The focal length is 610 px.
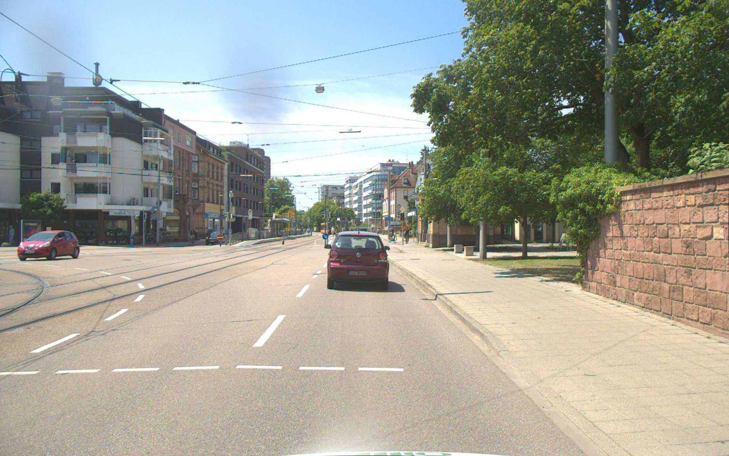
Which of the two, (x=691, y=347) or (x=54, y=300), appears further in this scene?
(x=54, y=300)

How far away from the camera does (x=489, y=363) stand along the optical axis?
23.7 ft

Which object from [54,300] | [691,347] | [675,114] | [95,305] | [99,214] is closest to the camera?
[691,347]

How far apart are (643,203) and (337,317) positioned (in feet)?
18.2

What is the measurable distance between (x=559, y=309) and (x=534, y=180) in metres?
18.4

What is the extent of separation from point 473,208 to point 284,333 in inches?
843

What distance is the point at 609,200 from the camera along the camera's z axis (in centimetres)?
1137

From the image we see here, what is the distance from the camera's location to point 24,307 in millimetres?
13223

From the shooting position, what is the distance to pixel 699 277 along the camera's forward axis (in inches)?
343

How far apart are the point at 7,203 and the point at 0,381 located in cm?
5965

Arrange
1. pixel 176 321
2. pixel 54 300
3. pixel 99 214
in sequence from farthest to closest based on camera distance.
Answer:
pixel 99 214
pixel 54 300
pixel 176 321

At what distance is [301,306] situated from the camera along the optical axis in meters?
12.4

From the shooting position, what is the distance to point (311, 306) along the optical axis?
12.4 metres

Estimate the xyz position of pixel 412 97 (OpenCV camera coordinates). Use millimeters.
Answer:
(1258, -3595, 18311)

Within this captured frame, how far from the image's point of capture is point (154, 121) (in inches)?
2835

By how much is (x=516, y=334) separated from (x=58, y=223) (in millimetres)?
60750

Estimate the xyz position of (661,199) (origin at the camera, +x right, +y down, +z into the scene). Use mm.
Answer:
(4639, -373, 9759)

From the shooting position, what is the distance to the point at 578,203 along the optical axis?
12.5 metres

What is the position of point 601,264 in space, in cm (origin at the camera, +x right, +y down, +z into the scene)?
(463, 77, 1228)

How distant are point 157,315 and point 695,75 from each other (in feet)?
37.4

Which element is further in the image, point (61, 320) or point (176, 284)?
point (176, 284)

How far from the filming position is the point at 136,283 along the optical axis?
1911 cm

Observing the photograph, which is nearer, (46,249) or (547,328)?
(547,328)
